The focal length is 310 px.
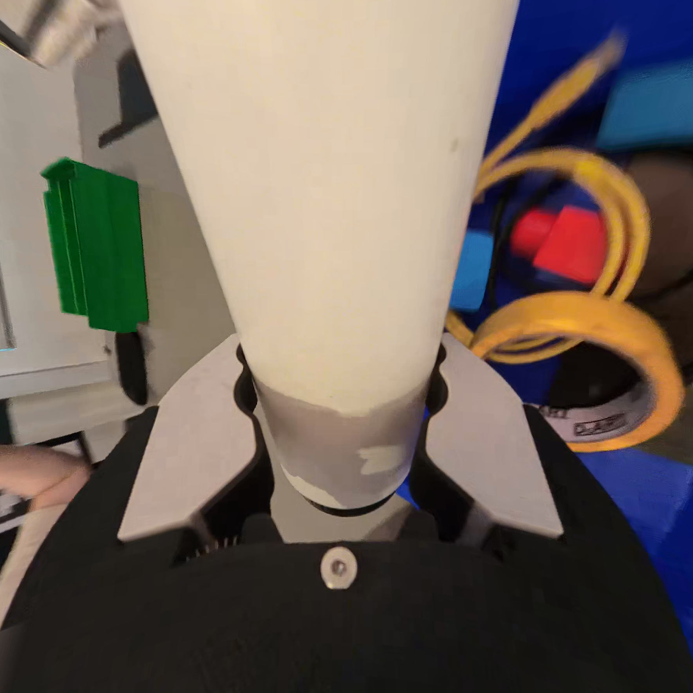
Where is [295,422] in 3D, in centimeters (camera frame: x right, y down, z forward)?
(-1.7, 2.4, 10.1)

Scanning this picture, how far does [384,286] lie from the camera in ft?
0.22

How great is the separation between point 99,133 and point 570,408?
0.95 meters

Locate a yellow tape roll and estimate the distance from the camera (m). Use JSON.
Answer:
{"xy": [577, 372], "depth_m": 0.200}

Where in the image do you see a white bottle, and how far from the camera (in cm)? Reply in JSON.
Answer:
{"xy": [326, 185], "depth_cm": 5.3}

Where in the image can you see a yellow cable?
[589,169]

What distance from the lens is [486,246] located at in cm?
20.1

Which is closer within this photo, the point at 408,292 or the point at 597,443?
the point at 408,292

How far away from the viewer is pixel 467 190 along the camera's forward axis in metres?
0.07

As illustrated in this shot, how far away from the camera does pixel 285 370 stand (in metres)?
0.09

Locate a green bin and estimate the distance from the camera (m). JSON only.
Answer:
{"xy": [95, 246], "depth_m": 0.544}

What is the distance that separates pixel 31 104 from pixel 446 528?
3420 mm

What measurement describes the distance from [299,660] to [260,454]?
39 millimetres

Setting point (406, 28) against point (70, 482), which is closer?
point (406, 28)

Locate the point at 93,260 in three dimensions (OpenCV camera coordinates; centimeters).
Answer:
(-44.1, -15.0, 54.4)

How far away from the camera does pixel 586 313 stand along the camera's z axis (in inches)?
5.74

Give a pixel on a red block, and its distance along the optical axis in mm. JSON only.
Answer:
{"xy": [565, 246], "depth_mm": 170}

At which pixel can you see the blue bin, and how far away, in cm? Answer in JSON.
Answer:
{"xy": [658, 542], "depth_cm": 18.7}

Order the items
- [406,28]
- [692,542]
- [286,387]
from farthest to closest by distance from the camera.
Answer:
[692,542], [286,387], [406,28]

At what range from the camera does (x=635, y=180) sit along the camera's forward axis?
0.575 feet

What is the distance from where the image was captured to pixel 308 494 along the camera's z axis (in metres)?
0.13

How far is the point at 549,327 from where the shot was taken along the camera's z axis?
0.15 m

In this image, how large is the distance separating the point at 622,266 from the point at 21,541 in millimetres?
911
